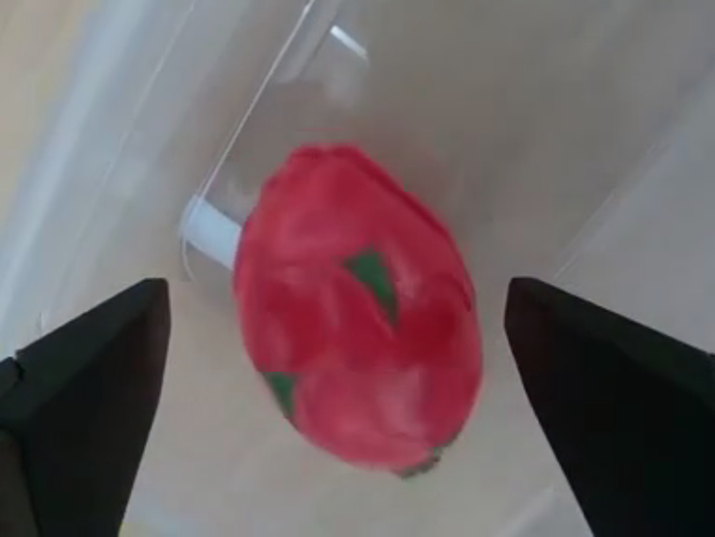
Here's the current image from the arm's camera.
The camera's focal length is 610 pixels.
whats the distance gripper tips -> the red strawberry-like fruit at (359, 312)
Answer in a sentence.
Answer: The red strawberry-like fruit at (359, 312) lies roughly 6 mm from the fingertips.
